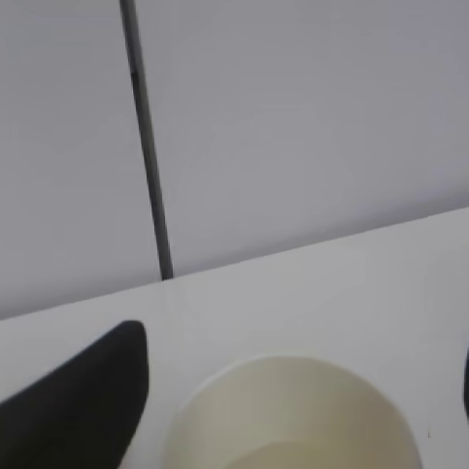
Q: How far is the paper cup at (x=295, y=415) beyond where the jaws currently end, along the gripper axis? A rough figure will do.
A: About 0.03 m, forward only.
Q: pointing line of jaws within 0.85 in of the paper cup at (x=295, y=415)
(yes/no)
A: No
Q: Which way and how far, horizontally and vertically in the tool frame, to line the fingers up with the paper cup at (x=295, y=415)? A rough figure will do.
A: It's 0.01 m left and 0.05 m down.
